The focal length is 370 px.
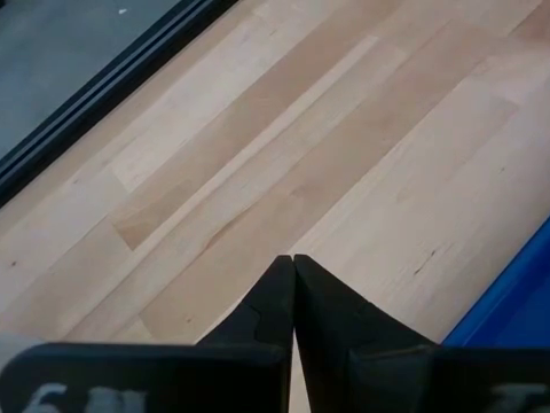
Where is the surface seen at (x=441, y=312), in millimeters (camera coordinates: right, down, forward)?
(107, 68, 244)

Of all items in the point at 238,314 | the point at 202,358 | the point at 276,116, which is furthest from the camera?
the point at 276,116

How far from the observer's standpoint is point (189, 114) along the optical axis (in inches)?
14.07

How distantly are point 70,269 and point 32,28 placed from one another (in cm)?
252.5

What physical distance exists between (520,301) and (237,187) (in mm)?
212

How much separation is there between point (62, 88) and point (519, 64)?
2099 mm

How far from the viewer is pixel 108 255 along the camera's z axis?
0.309m

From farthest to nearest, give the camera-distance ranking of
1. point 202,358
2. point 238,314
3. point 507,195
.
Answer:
1. point 507,195
2. point 238,314
3. point 202,358

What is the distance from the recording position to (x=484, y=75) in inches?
12.27

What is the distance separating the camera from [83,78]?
1876 mm

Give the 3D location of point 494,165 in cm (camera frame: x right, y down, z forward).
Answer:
(15.9, -3.0, 27.8)

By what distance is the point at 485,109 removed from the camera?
0.979ft

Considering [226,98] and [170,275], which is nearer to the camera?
[170,275]

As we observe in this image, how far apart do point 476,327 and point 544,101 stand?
0.615 feet

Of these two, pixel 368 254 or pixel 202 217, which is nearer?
pixel 368 254

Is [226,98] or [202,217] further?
[226,98]

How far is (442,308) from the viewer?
0.245 m

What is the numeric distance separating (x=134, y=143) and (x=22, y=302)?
173 millimetres

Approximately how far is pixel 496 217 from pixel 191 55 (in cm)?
32.1

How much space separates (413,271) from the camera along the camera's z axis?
25.8 cm

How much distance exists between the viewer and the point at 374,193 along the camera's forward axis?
28.7 centimetres

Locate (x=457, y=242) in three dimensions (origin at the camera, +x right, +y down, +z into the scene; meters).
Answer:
(0.125, 0.025, 0.260)

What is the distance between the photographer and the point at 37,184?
358 mm
